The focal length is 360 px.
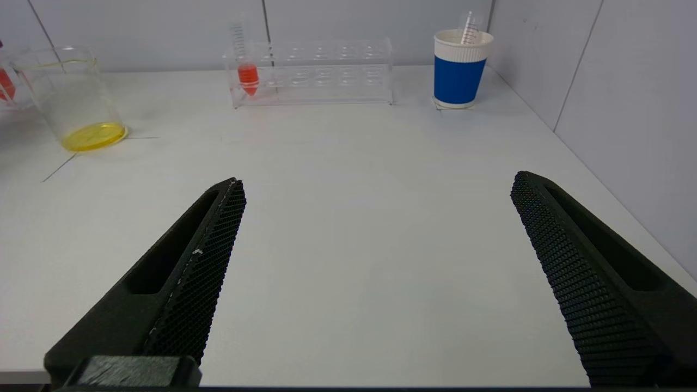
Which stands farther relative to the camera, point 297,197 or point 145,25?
point 145,25

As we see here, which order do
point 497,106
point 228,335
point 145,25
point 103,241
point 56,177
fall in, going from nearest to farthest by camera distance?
point 228,335
point 103,241
point 56,177
point 497,106
point 145,25

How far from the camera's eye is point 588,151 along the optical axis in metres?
0.383

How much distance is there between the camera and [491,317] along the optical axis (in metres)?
0.241

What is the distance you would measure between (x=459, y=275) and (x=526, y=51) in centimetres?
40.1

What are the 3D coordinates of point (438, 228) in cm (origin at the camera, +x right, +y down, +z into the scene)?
(7.6, 2.5, 31.2)

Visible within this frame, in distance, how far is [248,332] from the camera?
23.7cm

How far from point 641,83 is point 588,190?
0.341 feet

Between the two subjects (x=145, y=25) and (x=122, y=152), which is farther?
(x=145, y=25)

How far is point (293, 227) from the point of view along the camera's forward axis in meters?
0.317

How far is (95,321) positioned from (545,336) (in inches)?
9.73

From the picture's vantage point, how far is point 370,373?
0.213m

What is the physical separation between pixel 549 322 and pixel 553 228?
0.572 ft

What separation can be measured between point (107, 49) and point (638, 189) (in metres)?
0.832

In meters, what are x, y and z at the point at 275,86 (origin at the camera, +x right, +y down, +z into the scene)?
(-0.115, -0.173, 0.537)

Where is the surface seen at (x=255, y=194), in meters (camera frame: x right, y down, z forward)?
(-0.097, -0.007, 0.358)

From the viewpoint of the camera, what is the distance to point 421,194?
351 mm

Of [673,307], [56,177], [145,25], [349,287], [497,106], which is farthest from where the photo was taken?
[145,25]

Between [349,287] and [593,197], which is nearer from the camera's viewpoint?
[349,287]

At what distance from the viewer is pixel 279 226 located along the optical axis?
1.045 feet

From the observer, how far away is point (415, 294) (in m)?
0.258

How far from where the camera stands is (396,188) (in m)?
0.360

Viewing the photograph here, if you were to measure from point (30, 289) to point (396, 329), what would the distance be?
277 mm
